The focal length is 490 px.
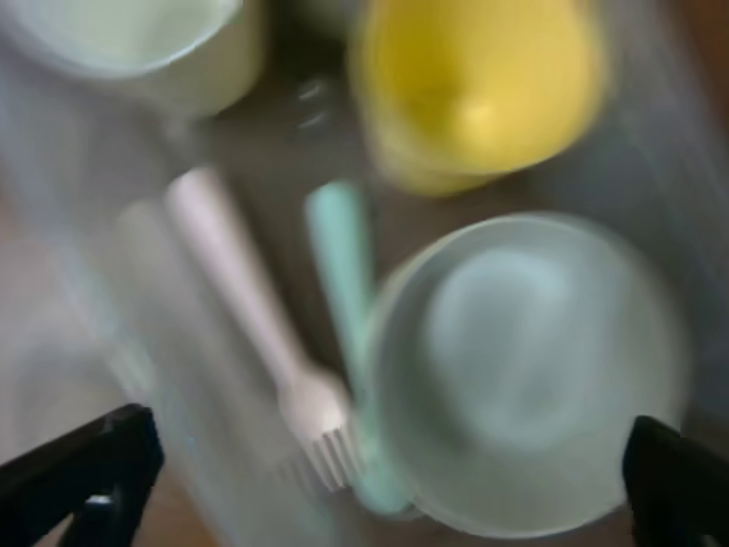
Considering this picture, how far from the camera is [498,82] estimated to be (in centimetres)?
18.2

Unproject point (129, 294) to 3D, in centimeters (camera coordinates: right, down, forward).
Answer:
(-11.0, 1.0, 23.5)

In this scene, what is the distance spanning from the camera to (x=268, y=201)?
0.777 ft

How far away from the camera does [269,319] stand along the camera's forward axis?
23.6 cm

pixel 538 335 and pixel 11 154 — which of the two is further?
pixel 11 154

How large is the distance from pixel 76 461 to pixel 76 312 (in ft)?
0.608

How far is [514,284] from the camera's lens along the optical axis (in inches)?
7.26

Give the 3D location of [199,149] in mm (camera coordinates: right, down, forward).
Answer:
(-78, -59, 236)

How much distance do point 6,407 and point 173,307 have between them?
89 millimetres

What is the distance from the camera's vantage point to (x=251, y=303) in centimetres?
23.6

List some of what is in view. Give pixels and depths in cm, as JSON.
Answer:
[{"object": "pale bowl", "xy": [524, 365], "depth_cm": 20.3}]

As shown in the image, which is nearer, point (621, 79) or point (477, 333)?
point (477, 333)

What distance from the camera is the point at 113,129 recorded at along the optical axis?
0.768ft

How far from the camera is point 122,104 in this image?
0.234m

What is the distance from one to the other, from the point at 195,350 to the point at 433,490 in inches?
4.98

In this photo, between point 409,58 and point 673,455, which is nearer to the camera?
point 673,455

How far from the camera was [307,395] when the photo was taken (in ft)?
0.784

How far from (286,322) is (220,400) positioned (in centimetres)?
4.8
